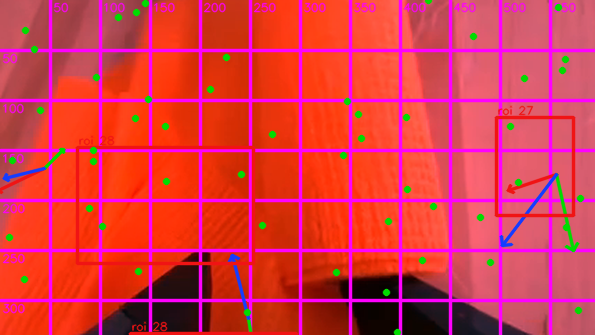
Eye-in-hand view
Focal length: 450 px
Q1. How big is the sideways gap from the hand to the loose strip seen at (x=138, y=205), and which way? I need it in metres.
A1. 0.042 to the left

